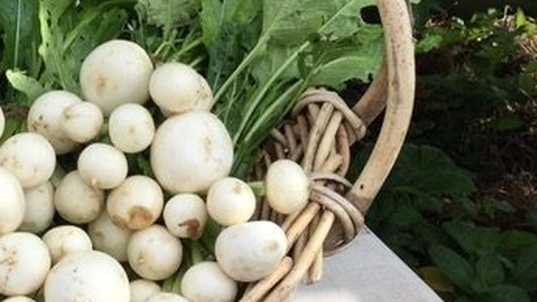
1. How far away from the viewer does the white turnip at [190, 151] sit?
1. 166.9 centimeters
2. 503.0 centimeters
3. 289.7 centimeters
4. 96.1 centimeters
4
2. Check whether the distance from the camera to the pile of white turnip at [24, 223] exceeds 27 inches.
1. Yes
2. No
1
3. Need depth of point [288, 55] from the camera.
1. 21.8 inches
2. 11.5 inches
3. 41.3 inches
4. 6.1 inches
3
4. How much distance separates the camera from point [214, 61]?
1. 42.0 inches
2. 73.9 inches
1
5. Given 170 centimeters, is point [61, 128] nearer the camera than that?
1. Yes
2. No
1
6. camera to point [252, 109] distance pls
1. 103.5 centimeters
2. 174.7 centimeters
1
